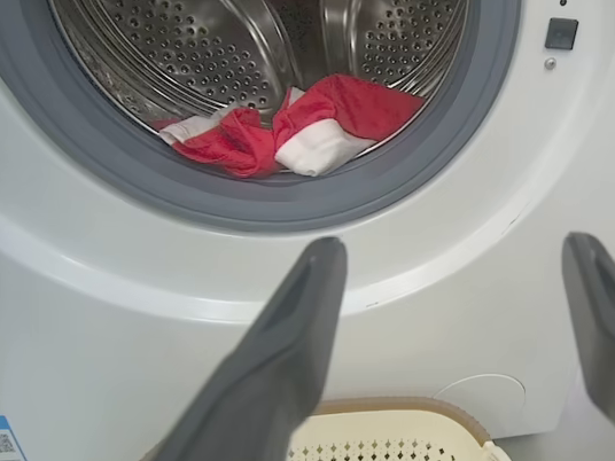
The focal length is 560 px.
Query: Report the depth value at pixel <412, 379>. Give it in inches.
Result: Looks like 21.3 in.
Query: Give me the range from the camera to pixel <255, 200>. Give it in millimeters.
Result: 461 mm or so.
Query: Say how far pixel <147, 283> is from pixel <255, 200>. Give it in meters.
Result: Roughly 0.111 m in a straight line.
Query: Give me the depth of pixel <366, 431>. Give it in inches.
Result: I'd say 21.1 in.
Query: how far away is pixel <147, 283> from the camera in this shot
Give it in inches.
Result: 19.3 in from the camera.
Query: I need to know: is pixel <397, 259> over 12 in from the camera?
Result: Yes.
